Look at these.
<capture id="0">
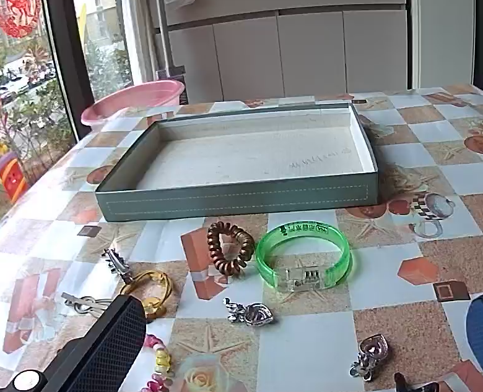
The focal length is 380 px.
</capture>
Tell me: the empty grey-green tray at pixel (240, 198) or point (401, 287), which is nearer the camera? Point (401, 287)
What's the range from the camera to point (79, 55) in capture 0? Roughly 1.28 meters
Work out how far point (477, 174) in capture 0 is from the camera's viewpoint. Roughly 0.36 meters
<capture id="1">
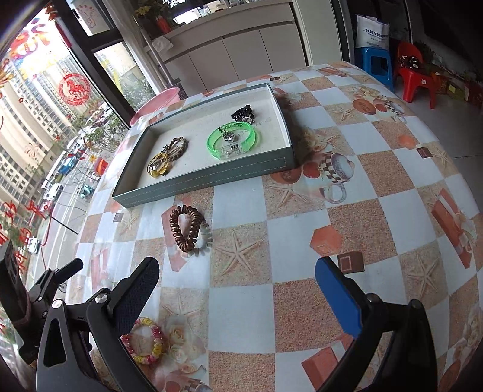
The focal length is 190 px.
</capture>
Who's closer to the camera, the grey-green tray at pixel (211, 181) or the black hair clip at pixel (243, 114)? The grey-green tray
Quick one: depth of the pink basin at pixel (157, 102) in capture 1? Roughly 1.10 meters
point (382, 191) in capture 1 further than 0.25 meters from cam No
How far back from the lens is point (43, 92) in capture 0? Roughly 1.19 meters
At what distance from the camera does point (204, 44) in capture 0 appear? Roughly 1.63 meters
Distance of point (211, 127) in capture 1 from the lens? Roughly 0.32 meters
